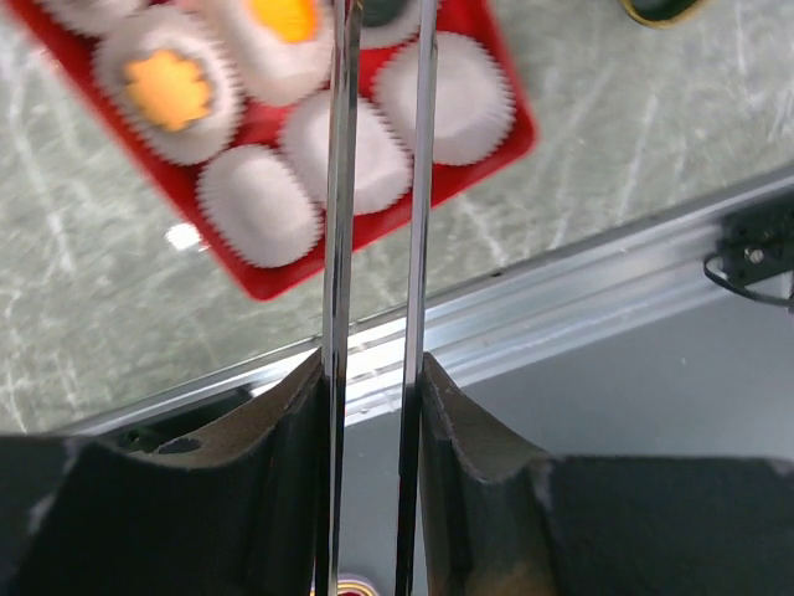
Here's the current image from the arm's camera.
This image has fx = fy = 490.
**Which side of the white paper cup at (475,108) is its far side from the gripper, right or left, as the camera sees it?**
Right

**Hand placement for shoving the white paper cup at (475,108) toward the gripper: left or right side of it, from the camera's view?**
Right

